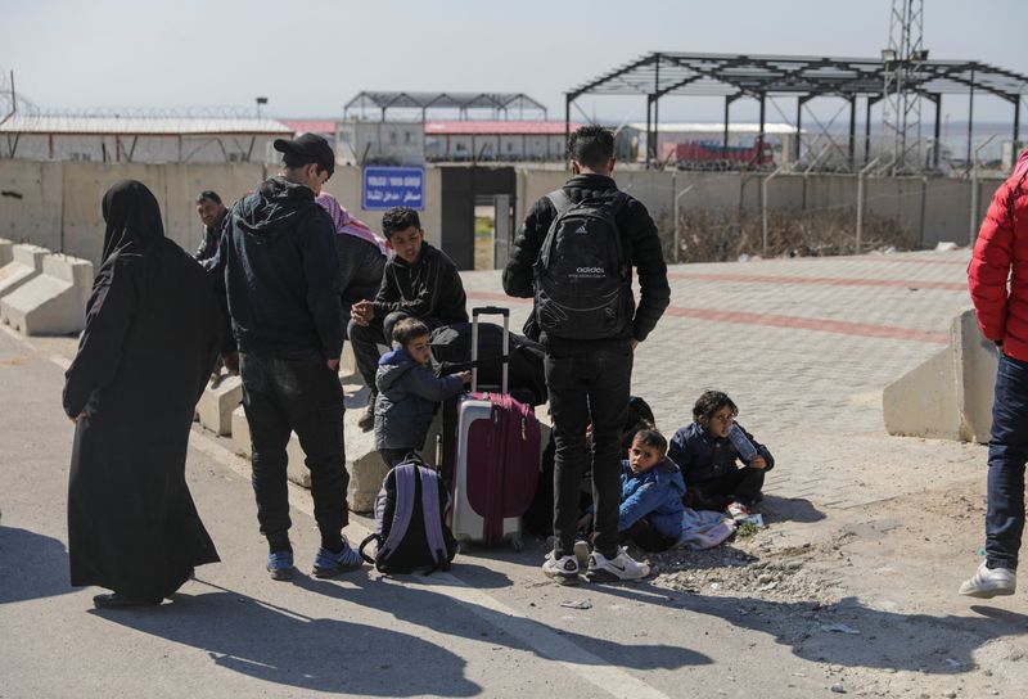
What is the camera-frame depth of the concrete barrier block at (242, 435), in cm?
883.6
